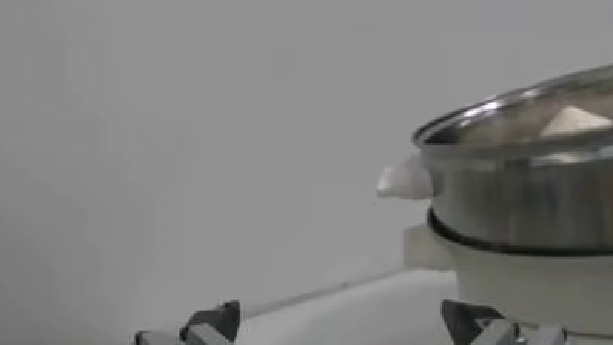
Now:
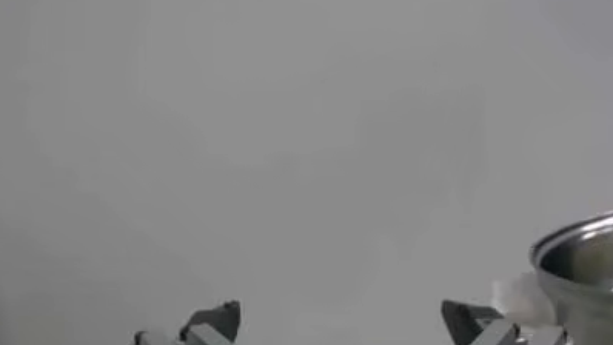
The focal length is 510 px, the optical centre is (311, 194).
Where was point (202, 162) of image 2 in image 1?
[104, 86]
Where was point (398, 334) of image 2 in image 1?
[317, 241]
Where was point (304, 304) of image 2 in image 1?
[223, 220]
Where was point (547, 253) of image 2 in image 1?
[433, 134]
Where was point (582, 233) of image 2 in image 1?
[464, 118]
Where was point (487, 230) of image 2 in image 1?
[394, 133]
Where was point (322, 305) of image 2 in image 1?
[242, 220]
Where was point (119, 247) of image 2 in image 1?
[27, 180]
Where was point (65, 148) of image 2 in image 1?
out of view
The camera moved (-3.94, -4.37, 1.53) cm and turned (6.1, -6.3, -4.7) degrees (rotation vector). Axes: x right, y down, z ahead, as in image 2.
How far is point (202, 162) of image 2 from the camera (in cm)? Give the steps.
Match in image 1: (104, 86)
Lens distortion: small
With the camera's turn undone = (104, 86) rotated by (-6.1, 6.3, 4.7) degrees = (176, 131)
Parallax in y = 131 - 162 = -31 px
Pixels from centre = 131 - 194 = -63 px
Depth = (focal length * move down - pixels from centre * move ahead) / parallax = (510 * (-4.37) - (-63) * 1.53) / (-31) = (-2228.7 - (-96.39)) / (-31) = -2132.31 / (-31) = 68.8 cm
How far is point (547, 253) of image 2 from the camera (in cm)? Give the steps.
Match in image 1: (433, 134)
Lens distortion: small
With the camera's turn undone = (433, 134) rotated by (-6.1, 6.3, 4.7) degrees = (496, 200)
Parallax in y = 200 - 253 = -53 px
Pixels from centre = 200 - 194 = 6 px
Depth = (focal length * move down - pixels from centre * move ahead) / parallax = (510 * (-4.37) - 6 * 1.53) / (-53) = (-2228.7 - 9.18) / (-53) = -2237.88 / (-53) = 42.2 cm
